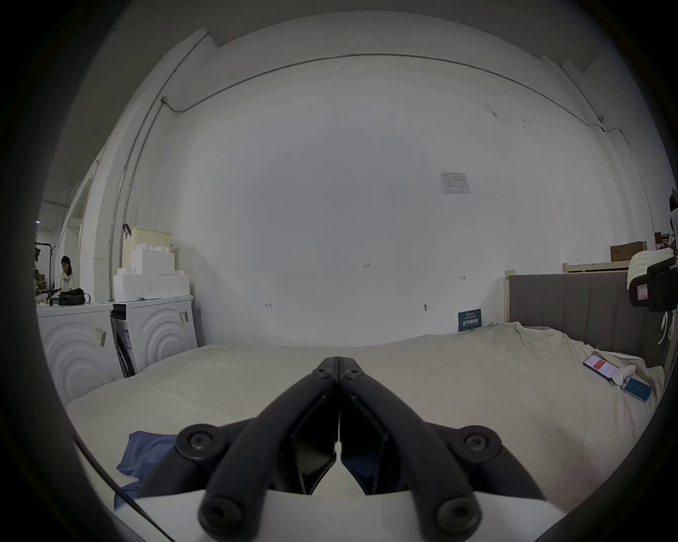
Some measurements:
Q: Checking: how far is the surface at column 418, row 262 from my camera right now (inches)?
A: About 45.1 inches
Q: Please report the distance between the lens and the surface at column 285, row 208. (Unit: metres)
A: About 1.250 metres
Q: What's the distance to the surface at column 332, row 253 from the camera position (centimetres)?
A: About 120.4 centimetres
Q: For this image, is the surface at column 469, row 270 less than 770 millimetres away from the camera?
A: No
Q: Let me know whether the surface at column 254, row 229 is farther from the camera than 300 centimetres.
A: No
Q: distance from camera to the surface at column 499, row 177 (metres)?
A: About 1.087 metres
